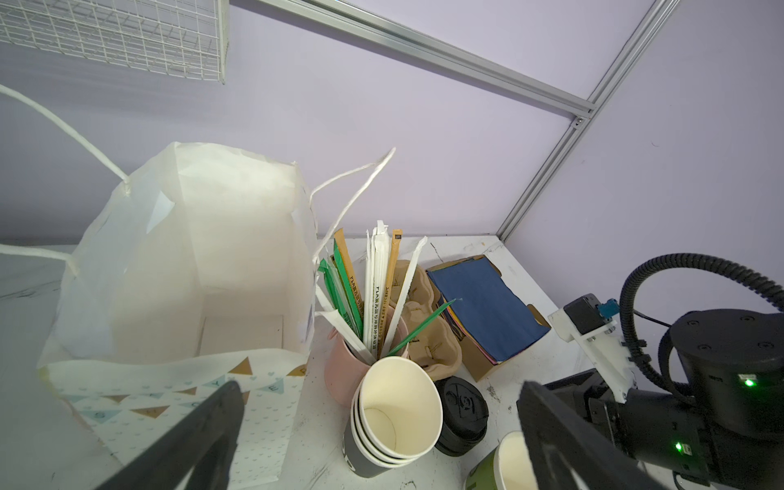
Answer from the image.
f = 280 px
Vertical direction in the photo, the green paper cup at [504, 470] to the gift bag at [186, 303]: up.
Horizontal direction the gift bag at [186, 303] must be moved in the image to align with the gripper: right.
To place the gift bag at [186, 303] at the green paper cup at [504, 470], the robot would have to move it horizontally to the right in the image.
